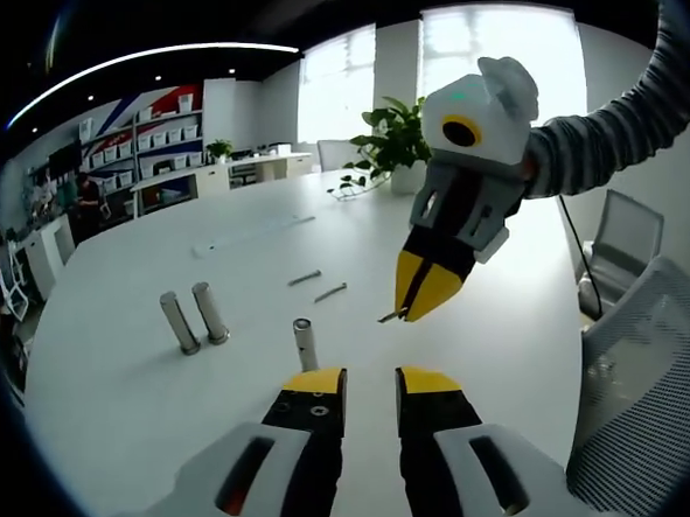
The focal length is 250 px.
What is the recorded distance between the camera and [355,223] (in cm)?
55.1

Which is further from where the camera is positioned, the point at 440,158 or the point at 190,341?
the point at 190,341

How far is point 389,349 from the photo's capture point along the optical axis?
227 millimetres

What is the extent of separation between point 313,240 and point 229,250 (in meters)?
0.163

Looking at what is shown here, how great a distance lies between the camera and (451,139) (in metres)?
0.140

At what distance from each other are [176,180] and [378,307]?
16.784 feet

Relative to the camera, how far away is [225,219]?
23.65 inches

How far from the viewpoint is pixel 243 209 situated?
68.5cm

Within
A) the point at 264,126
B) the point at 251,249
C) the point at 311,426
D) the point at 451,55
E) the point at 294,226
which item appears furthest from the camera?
the point at 264,126

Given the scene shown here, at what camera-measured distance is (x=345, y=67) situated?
9.372ft

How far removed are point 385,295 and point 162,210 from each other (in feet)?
3.034

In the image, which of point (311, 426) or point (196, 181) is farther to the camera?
point (196, 181)

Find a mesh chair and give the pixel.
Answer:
[648, 372]

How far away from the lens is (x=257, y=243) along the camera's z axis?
0.456 meters

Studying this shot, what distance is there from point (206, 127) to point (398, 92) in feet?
12.935

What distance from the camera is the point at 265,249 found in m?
0.432

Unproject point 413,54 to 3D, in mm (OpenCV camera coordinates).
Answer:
(710, -2302, 1994)

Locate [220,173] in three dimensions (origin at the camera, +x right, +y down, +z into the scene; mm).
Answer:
(-1470, -982, 2504)

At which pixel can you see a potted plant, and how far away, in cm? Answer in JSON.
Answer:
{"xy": [390, 142], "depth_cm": 73.7}
